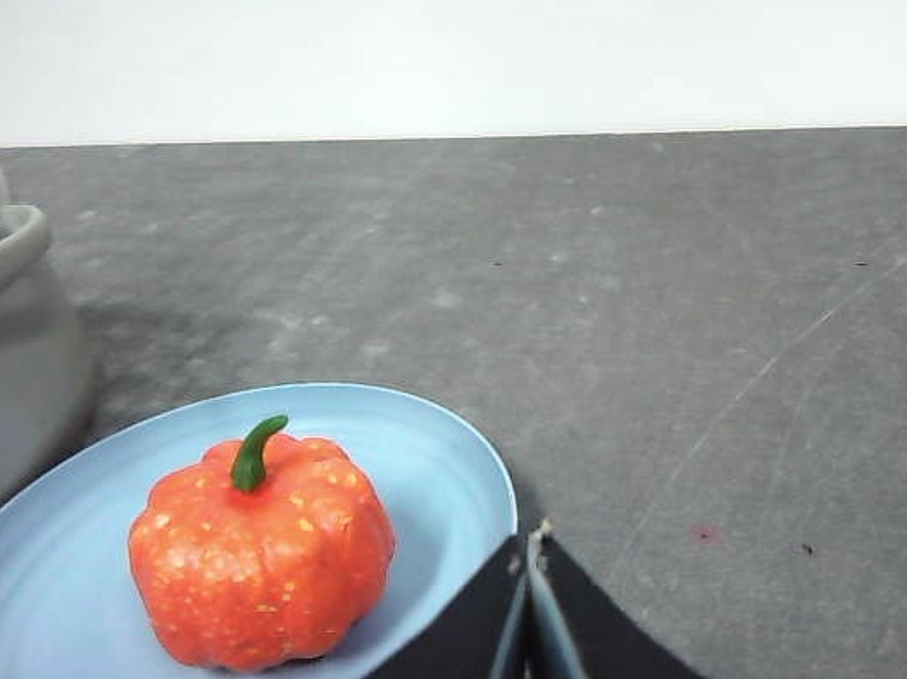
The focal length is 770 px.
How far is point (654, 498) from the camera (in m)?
0.31
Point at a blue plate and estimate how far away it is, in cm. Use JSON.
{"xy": [430, 459], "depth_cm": 32.8}
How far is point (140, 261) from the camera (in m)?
0.55
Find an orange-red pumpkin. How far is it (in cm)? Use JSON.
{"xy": [262, 554], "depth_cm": 22.6}
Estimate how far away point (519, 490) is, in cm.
32.3
